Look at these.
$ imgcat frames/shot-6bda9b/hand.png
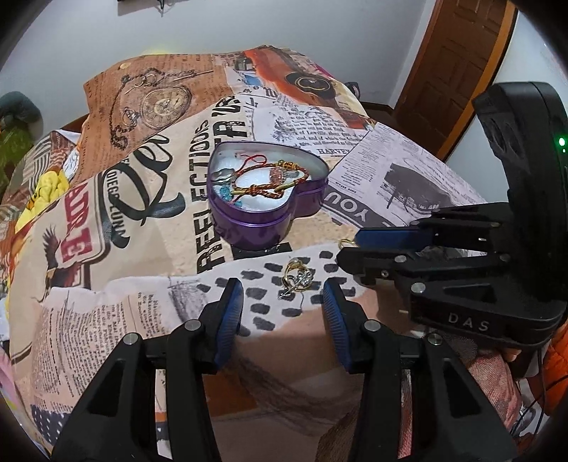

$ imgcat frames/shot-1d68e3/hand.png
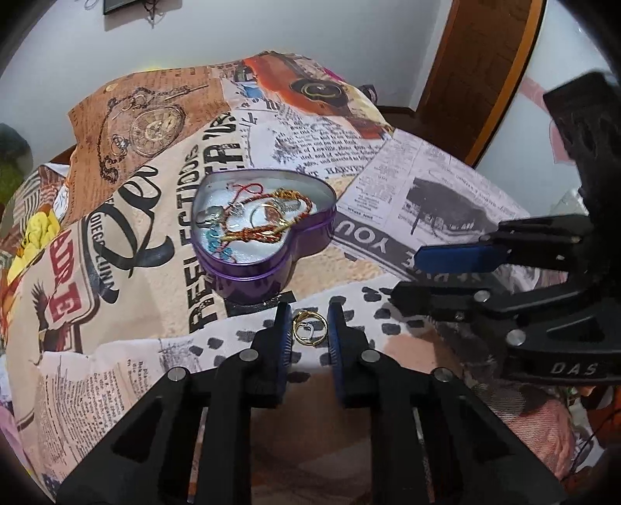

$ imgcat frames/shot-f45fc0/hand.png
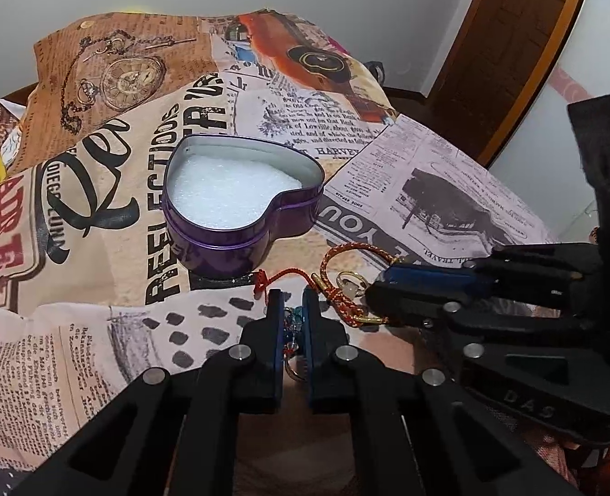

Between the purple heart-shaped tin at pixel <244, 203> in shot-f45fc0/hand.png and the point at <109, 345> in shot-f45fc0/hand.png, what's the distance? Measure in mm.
It's about 102mm.

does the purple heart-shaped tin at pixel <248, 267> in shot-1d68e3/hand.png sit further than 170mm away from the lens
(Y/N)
N

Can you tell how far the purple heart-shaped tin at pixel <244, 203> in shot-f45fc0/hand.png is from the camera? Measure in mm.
147mm or so.

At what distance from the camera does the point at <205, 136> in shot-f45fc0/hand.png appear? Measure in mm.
The point at <205, 136> in shot-f45fc0/hand.png sits about 176mm away.

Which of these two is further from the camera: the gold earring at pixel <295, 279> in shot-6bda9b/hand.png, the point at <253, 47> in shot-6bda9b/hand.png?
It would be the point at <253, 47> in shot-6bda9b/hand.png.

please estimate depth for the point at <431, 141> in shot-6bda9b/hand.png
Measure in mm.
Its depth is about 1509mm.

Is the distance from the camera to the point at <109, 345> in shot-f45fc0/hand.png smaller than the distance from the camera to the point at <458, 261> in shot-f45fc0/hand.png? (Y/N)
Y

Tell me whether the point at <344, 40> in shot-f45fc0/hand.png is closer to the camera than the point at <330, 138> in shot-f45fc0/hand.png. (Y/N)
N

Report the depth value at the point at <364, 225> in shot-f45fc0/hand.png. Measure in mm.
Its depth is about 191mm.

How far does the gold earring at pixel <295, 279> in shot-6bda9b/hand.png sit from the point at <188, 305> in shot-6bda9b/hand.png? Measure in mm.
Around 68mm, point to point.

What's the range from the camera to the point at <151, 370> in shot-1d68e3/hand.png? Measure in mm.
Its depth is about 94mm.

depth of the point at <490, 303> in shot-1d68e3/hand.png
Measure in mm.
Estimated at 73mm.

